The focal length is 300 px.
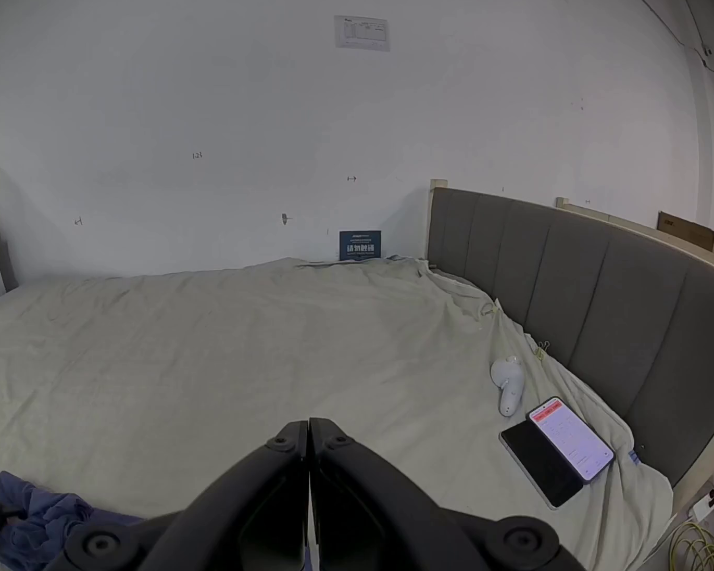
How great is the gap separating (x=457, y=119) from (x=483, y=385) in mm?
1132

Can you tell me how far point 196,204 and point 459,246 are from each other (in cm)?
99.9

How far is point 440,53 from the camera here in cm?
101.3

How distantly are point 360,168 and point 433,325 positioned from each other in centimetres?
74.7

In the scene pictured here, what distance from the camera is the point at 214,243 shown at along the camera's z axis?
43.80 inches

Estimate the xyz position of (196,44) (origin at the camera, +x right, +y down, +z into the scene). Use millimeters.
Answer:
(-589, -976, 798)

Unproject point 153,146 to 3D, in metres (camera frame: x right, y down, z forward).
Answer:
(-0.794, -0.577, 0.910)

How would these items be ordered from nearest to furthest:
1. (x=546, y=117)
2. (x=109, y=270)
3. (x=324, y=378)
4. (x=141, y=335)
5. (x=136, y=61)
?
1. (x=324, y=378)
2. (x=141, y=335)
3. (x=136, y=61)
4. (x=109, y=270)
5. (x=546, y=117)

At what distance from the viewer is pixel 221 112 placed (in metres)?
0.94

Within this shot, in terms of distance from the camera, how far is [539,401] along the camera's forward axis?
0.44 metres

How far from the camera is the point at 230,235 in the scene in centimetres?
111.7

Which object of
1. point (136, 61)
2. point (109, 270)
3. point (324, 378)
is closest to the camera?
point (324, 378)

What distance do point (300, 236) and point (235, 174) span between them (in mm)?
369

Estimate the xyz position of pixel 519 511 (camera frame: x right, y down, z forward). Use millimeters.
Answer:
(219, 278, 268)

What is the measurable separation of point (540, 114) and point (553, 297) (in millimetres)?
1249

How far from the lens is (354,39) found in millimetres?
934

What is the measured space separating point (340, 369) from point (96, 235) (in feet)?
4.15

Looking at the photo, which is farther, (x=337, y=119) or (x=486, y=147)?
(x=486, y=147)

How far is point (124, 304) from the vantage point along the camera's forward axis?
2.381ft

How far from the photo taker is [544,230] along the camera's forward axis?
1.851 ft

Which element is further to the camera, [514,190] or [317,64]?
[514,190]

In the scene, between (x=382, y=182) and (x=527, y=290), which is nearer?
(x=527, y=290)

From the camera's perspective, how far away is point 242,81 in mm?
911
